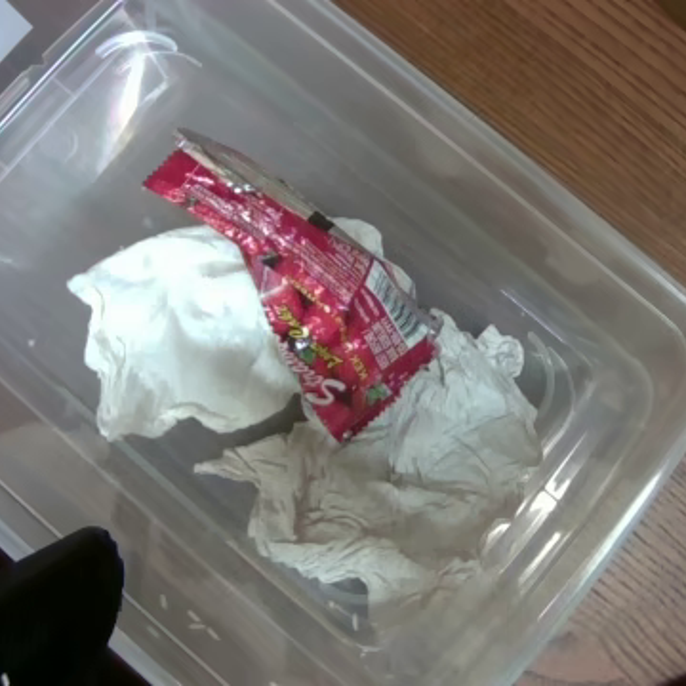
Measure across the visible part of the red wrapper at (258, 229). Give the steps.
True size ≈ 13.1 cm
Edge pixels: (179, 134), (396, 394)
Size in pixels = √((396 - 179)² + (394 - 134)²) = 339 px
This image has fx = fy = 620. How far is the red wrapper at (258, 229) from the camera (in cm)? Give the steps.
Depth = focal length · true size / size in pixels = 620 · 13.1 / 339 = 24.0 cm
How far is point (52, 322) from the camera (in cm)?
28.7
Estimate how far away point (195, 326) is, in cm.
26.8
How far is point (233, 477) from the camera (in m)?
0.265
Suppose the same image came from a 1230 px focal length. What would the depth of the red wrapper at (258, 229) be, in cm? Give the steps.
Depth = focal length · true size / size in pixels = 1230 · 13.1 / 339 = 47.5 cm
